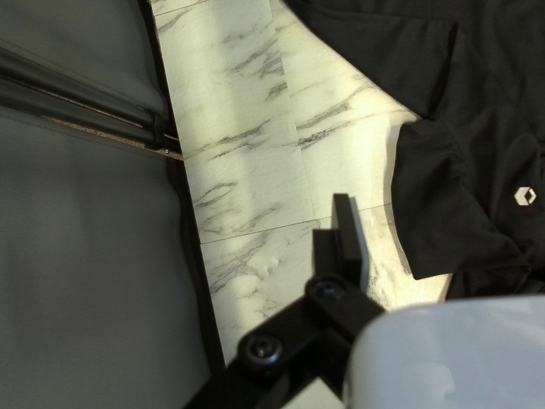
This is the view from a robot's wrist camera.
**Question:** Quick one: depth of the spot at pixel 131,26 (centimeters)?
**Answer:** about 53.2 cm

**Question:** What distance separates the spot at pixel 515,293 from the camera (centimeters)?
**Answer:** about 44.6 cm

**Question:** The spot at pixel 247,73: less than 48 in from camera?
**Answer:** yes

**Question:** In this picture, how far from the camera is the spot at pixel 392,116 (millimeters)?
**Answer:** about 492 mm

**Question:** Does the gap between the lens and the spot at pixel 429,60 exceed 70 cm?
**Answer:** no

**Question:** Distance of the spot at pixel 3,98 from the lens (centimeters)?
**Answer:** about 32.3 cm

